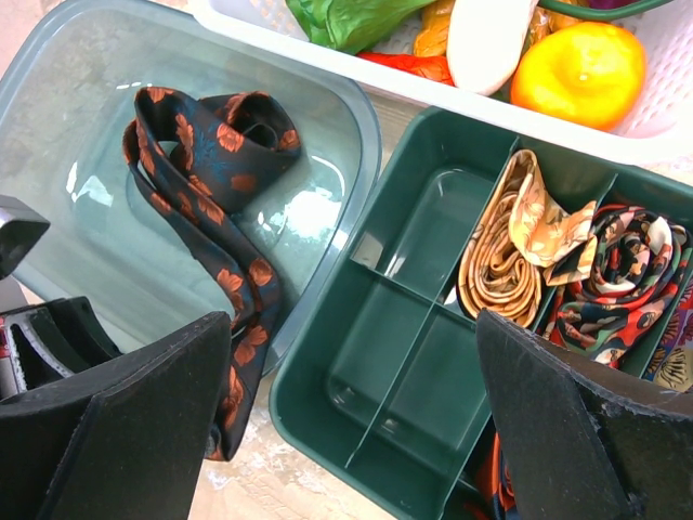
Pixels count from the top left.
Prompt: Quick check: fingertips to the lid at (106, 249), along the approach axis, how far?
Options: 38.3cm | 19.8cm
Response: 19.8cm

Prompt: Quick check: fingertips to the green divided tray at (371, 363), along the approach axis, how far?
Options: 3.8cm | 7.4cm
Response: 7.4cm

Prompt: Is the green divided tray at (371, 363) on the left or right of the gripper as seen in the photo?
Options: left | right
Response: right

